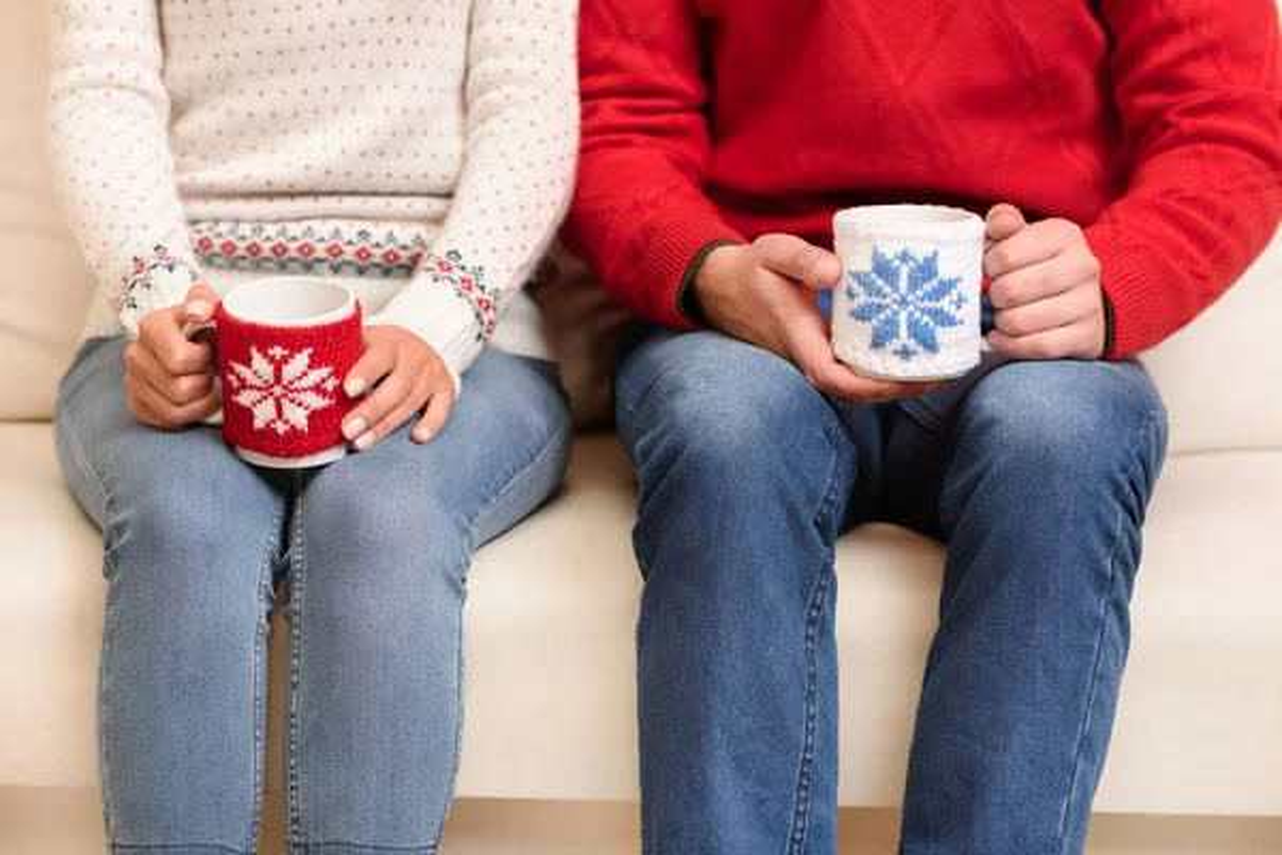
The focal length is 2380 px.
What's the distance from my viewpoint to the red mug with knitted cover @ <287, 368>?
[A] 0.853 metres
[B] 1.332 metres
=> B
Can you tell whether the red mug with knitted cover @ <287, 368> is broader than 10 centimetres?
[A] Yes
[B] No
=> B
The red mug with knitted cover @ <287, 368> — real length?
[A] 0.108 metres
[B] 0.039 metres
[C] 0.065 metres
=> A
